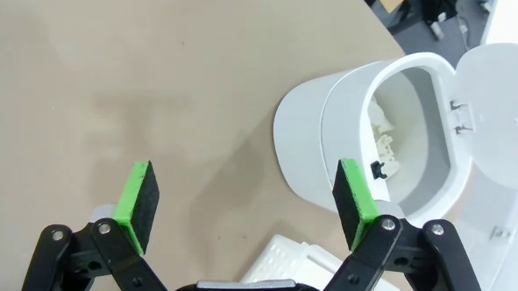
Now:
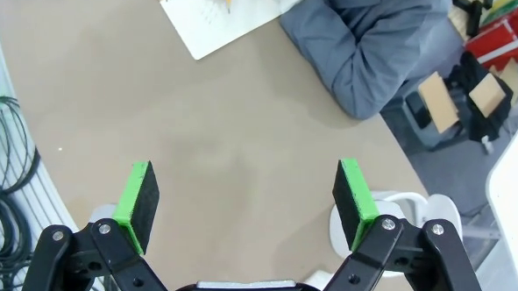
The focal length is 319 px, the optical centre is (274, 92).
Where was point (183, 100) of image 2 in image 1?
out of view
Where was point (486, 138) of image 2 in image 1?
[443, 15]
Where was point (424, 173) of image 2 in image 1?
hidden
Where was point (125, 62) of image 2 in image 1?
out of view
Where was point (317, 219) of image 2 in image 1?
[251, 142]
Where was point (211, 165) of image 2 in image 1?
[33, 81]
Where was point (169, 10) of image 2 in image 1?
out of view
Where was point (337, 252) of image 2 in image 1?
[301, 195]
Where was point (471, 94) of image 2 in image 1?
out of view
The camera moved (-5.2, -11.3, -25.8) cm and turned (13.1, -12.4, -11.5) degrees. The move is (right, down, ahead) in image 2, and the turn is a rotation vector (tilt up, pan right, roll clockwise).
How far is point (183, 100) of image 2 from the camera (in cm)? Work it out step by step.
Match in image 1: out of view, so can't triangulate
Depth: about 53.7 cm
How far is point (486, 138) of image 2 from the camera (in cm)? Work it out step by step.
Match in image 1: (443, 15)
Lens distortion: too large to triangulate
Depth: about 122.7 cm
